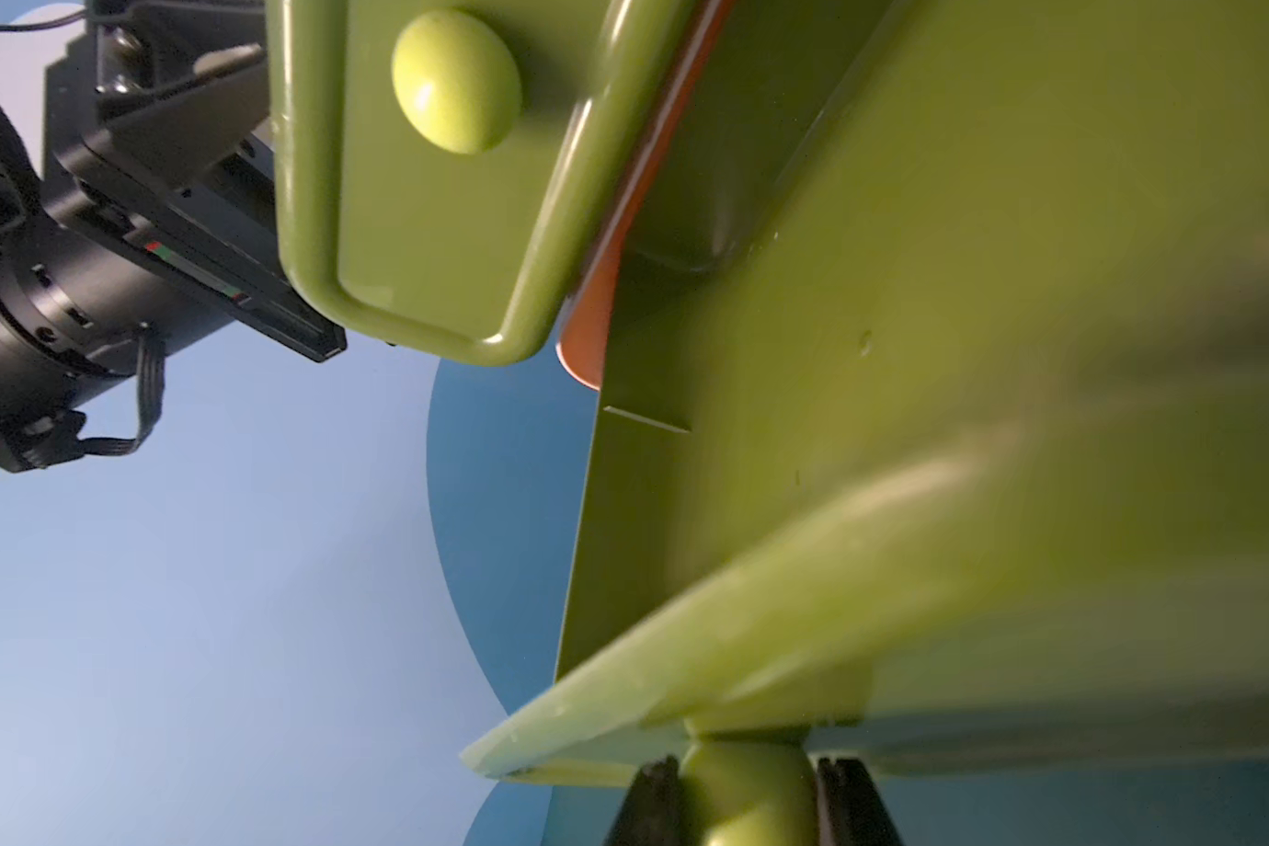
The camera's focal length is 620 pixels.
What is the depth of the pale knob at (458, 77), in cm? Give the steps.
Physical size ≈ 2.1 cm
Opposite edges: (411, 125), (499, 38)
Size in pixels = √((499 − 411)² + (125 − 38)²) = 124 px
Distance from the camera = focal length × physical size / size in pixels = 620 × 2.1 / 124 = 10.5 cm
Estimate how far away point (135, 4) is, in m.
0.165
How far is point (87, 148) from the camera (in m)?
0.188
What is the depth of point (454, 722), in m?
0.612
